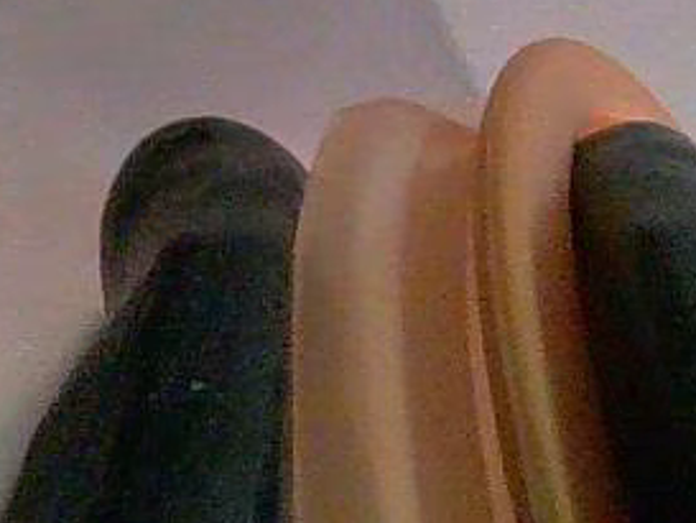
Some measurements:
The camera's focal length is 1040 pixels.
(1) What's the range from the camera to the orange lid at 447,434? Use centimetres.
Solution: 6.7 centimetres.
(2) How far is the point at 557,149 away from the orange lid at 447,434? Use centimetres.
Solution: 3.0 centimetres.
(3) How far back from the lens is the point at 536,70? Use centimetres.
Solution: 9.5 centimetres.
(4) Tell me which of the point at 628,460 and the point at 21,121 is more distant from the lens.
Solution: The point at 21,121.
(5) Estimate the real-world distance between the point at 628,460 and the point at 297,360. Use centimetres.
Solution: 2.2 centimetres.
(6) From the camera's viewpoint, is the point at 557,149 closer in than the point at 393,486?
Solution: No.
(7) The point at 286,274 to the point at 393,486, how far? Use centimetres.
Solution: 1.7 centimetres.
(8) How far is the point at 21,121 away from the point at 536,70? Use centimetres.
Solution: 57.9 centimetres.
